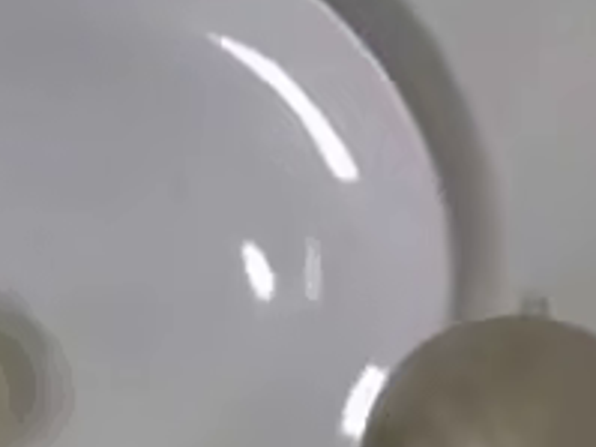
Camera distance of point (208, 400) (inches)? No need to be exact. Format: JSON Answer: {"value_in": 19}
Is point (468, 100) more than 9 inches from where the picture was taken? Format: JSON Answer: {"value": true}
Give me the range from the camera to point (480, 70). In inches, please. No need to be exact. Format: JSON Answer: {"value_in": 17}
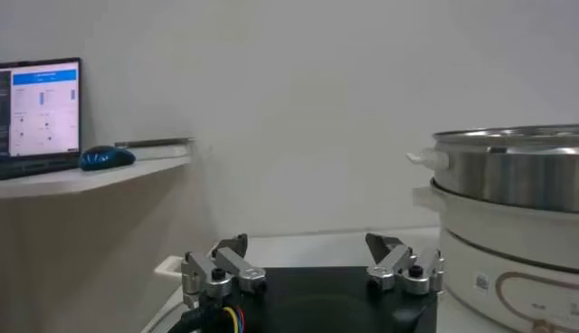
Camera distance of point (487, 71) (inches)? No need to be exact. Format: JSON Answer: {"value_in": 25}
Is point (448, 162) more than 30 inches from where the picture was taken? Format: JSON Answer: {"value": false}
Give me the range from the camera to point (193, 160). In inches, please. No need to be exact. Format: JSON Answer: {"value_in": 28}
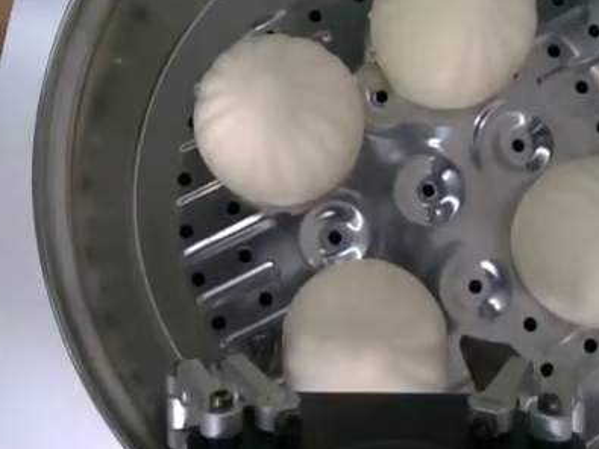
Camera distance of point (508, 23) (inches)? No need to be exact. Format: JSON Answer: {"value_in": 8}
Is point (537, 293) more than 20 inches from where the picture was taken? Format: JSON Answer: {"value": false}
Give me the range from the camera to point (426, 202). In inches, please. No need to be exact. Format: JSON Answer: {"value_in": 9}
